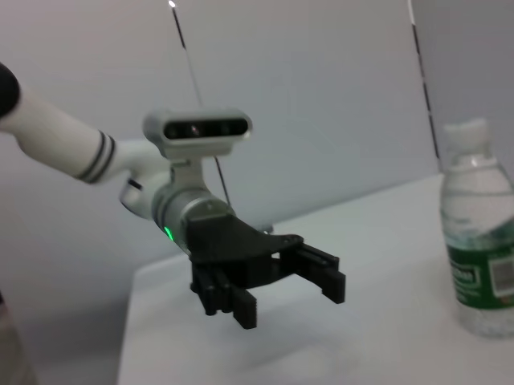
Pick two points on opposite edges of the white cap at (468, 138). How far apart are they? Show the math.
Real size: about 2.2 cm
Opposite edges: (465, 123), (471, 152)
Apparent size = sqrt((471 - 465)^2 + (152 - 123)^2) = 30 px
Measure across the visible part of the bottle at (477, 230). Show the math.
Real size: about 17.5 cm
Opposite edges: (477, 119), (477, 334)
Apparent size = 334 - 119 = 215 px
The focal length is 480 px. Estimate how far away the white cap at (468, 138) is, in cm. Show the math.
Depth = focal length * real size / apparent size = 480 * 2.2 / 30 = 35.2 cm
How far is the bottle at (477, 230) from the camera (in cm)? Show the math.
Depth = focal length * real size / apparent size = 480 * 17.5 / 215 = 39.1 cm
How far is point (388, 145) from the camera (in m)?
0.90
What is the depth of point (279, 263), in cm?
39.4
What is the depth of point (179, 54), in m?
0.81
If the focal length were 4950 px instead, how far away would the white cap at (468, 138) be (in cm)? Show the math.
Depth = focal length * real size / apparent size = 4950 * 2.2 / 30 = 363.0 cm
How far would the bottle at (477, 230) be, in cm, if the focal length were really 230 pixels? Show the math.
Depth = focal length * real size / apparent size = 230 * 17.5 / 215 = 18.7 cm
